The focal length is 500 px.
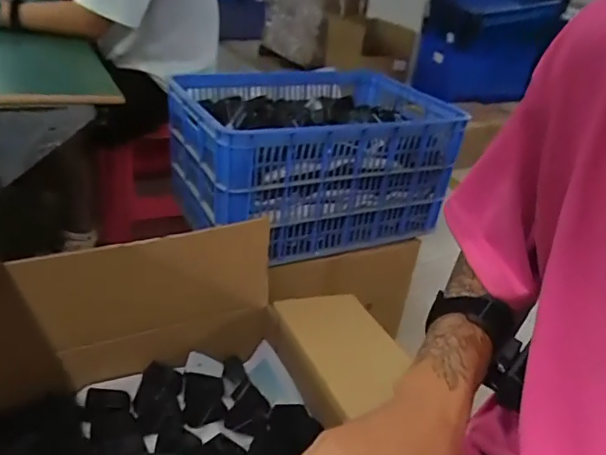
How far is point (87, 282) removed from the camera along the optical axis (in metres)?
0.748

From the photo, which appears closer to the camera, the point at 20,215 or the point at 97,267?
the point at 97,267

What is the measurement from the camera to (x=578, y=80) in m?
0.289

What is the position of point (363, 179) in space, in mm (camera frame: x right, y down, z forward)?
(127, -101, 1031)

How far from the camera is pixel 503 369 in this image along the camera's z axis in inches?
15.35

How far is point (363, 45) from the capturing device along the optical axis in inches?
109.85

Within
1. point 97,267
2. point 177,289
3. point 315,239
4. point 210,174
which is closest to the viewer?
point 97,267

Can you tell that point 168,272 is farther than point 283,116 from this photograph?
No

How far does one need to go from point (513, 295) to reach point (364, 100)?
0.964 m

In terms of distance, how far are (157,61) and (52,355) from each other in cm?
101.8

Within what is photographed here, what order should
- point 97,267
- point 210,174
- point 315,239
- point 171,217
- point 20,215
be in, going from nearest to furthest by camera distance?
point 97,267, point 210,174, point 315,239, point 20,215, point 171,217

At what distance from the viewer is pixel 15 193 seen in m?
1.464

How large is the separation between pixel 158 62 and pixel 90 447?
3.745 feet

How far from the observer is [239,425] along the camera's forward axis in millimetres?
807

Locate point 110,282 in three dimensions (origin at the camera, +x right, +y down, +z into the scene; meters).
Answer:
(-0.297, 0.085, 0.766)

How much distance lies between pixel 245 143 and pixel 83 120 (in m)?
0.307

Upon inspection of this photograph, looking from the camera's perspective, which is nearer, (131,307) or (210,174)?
(131,307)

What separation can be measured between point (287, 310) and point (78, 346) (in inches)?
14.40

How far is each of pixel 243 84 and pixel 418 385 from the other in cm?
100.5

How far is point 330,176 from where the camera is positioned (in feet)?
3.249

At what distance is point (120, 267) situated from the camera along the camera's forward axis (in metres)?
0.757

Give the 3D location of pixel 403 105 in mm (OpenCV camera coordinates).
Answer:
(246, -299, 1221)

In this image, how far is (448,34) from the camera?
8.815ft
